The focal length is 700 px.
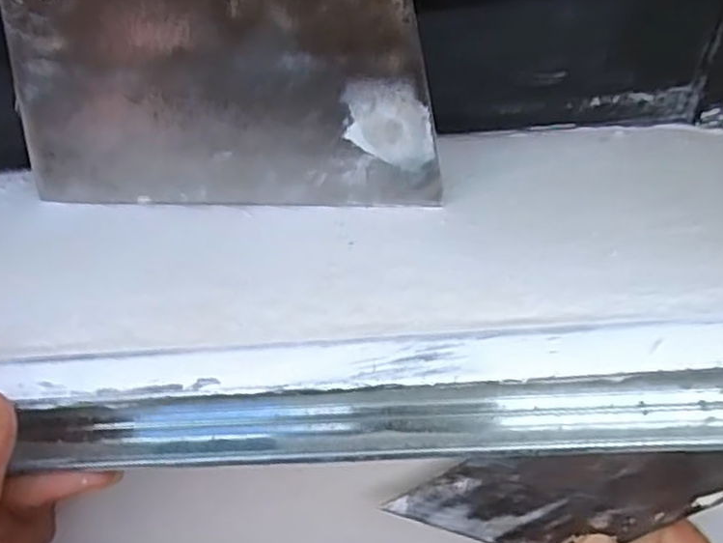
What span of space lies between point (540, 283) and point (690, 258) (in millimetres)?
45

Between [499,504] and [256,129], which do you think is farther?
[499,504]

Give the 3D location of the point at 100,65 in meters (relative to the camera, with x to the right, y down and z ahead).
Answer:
(-0.083, -0.065, 0.217)

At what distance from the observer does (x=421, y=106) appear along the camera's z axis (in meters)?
0.22

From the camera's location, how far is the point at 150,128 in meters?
0.23

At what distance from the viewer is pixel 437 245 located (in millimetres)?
229

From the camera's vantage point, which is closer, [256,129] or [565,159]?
[256,129]

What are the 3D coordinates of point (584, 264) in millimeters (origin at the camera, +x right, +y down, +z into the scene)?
(67, -2, 219)

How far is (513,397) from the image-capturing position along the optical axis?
0.24m

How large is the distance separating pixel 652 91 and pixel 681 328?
9.3cm

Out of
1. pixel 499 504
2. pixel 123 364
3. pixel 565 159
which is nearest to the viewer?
pixel 123 364

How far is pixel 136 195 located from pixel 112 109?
3.4 cm

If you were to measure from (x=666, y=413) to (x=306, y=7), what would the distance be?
0.17m

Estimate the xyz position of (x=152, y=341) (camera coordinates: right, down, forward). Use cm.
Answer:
(-6.4, 2.1, 20.8)

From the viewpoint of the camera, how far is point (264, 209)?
243mm

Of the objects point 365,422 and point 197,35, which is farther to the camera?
point 365,422

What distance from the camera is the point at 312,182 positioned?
0.779 feet

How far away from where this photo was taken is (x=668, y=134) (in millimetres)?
260

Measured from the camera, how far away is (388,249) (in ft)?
0.75

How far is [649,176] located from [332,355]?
0.414 ft

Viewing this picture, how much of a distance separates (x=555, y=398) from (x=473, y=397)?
0.03 m

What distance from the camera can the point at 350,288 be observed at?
218 mm

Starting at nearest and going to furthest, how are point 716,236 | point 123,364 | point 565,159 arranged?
point 123,364, point 716,236, point 565,159
